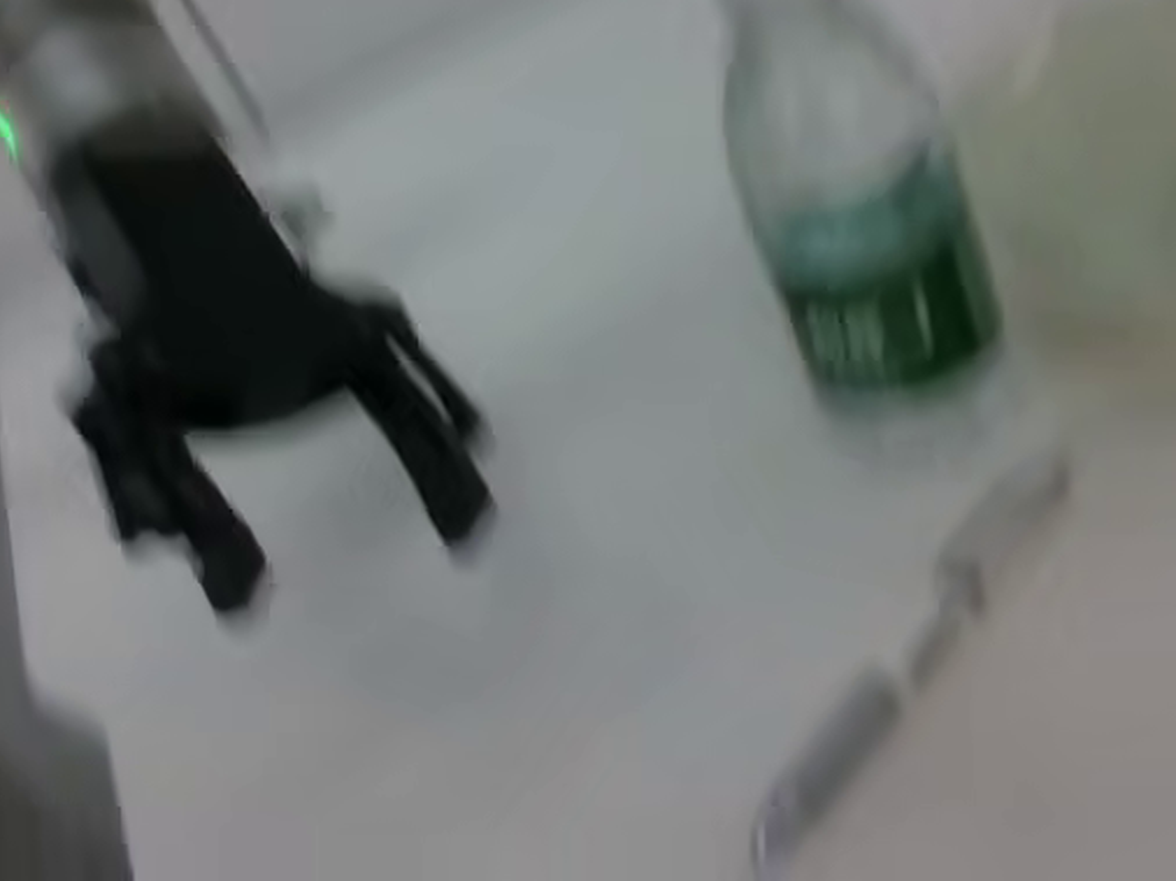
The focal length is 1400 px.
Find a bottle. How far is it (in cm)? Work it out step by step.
Position in the image: (835, 131)
Endpoints: (742, 197), (947, 129)
Apparent size = sqrt((947 - 742)^2 + (197 - 129)^2) = 216 px
True size: about 5.8 cm
Depth = focal length * true size / apparent size = 1400 * 5.8 / 216 = 37.6 cm
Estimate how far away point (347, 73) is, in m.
0.891
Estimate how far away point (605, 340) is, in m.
0.572
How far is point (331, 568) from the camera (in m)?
0.513
